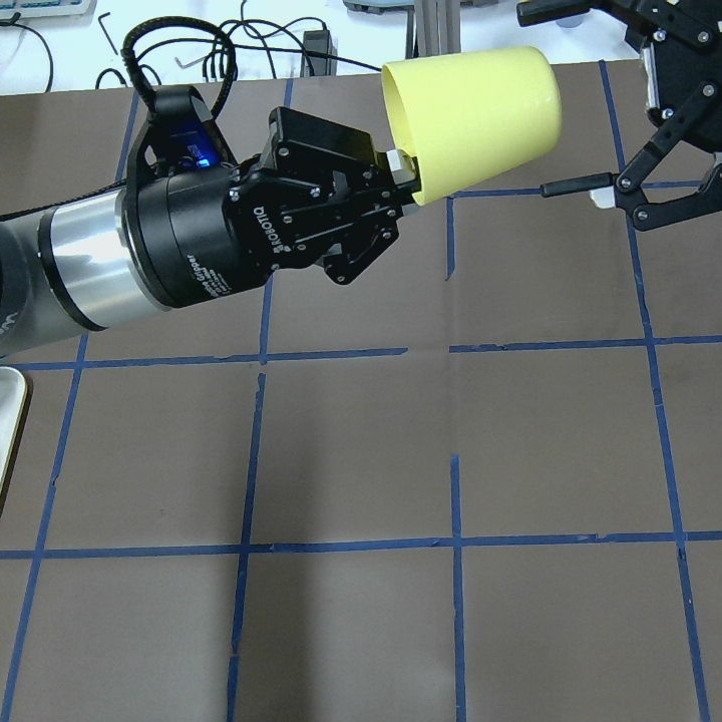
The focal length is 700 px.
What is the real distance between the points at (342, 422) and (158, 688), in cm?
34.4
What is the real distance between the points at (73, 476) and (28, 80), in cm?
79.0
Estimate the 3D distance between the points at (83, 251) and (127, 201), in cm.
3.6
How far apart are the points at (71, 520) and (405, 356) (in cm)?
43.9
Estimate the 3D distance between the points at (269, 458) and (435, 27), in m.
0.632
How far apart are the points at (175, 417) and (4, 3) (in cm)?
95.7
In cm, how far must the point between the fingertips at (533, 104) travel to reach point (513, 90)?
2.6
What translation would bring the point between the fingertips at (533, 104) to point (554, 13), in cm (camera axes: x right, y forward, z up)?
0.9, -1.2, 4.4
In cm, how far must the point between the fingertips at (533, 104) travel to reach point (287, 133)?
13.3
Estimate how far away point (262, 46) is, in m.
1.176
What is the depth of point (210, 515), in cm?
81.2
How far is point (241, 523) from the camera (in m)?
0.805
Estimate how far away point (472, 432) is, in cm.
83.5
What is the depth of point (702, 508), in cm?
78.6
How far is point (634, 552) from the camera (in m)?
0.771
